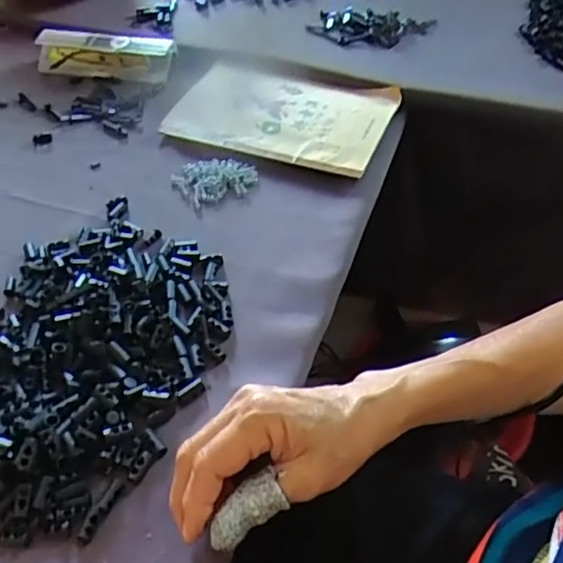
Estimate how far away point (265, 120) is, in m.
0.59
